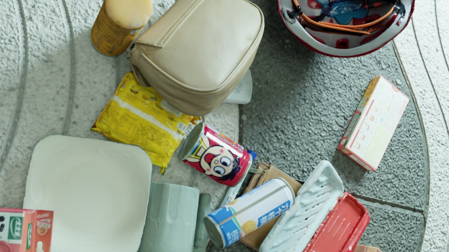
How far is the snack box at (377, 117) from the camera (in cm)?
87.9
